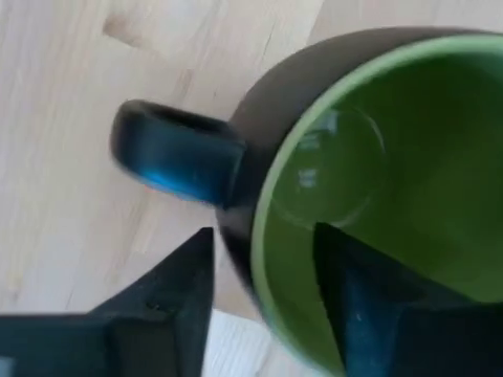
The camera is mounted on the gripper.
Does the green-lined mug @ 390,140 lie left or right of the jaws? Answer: Right.
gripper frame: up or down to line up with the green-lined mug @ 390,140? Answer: Up.
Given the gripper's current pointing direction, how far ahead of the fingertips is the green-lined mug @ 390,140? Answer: 53 mm.
